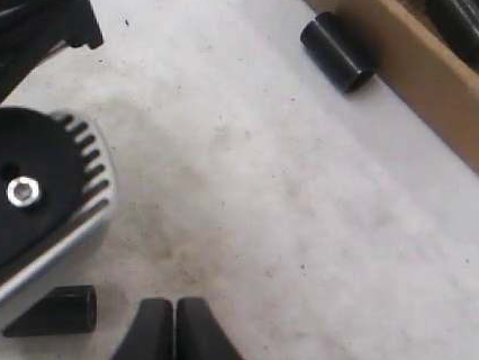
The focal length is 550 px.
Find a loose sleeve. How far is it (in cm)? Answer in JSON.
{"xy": [339, 51], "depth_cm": 24.1}
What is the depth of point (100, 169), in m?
0.099
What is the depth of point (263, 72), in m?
0.256
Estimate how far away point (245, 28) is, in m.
0.266
